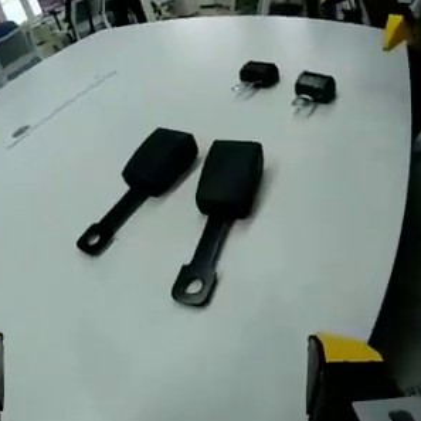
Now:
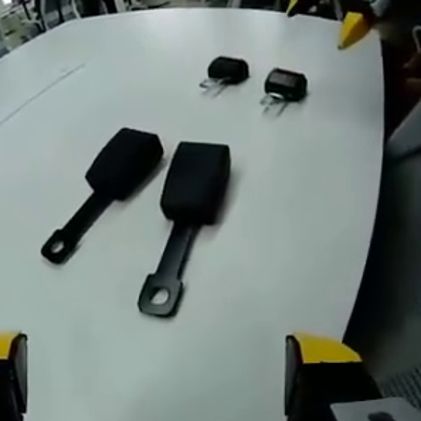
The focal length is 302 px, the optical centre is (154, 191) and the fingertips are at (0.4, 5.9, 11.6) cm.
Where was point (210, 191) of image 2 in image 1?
[244, 186]
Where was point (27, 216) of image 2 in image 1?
[63, 212]
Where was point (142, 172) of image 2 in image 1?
[177, 169]
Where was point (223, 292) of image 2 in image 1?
[257, 284]
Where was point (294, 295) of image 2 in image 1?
[324, 290]
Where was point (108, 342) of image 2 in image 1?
[140, 331]
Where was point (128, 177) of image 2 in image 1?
[163, 175]
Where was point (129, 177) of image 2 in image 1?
[165, 175]
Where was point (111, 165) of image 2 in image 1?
[146, 163]
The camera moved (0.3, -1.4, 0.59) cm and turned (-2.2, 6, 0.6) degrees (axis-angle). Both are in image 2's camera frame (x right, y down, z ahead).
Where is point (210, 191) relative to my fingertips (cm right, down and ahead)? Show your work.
Match in image 1: (244, 186)
Lens distortion: small
Without the rotation = (244, 186) rotated by (2.2, -6, -0.6) degrees = (210, 174)
Disparity in y = 174 - 191 = -17 px
Pixels from centre = 174 - 191 = -17 px
Depth = (focal length · move down - pixels from centre · move ahead) / disparity = (302 · (-1.4) - (-17) · 0.59) / (-17) = (-422.8 - (-10.03)) / (-17) = -412.77 / (-17) = 24.3 cm
Right of the camera = (x - centre x) · depth / focal length = (210 - 154) · 24.3 / 302 = 4.5 cm
Down from the camera = (y - centre y) · depth / focal length = (191 - 191) · 24.3 / 302 = 0.0 cm
From the fingertips = (right, down, depth) - fingertips = (4.5, 0.0, 24.3) - (0.4, 5.9, 11.6) = (4.1, -5.9, 12.7) cm
Between the fingers? no
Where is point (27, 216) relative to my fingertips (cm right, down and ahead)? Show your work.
Match in image 1: (63, 212)
Lens distortion: large, but it has little effect on this depth
Without the rotation = (63, 212) rotated by (2.2, -6, -0.6) degrees = (28, 202)
Disparity in y = 202 - 216 = -14 px
Pixels from centre = 202 - 191 = 11 px
Depth = (focal length · move down - pixels from centre · move ahead) / disparity = (302 · (-1.4) - 11 · 0.59) / (-14) = (-422.8 - 6.49) / (-14) = -429.29 / (-14) = 30.7 cm
Right of the camera ≈ -13.7 cm
Down from the camera ≈ 2.7 cm
From the fingertips = (right, down, depth) - fingertips = (-13.7, 2.7, 30.7) - (0.4, 5.9, 11.6) = (-14.1, -3.2, 19.1) cm
Between the fingers? no
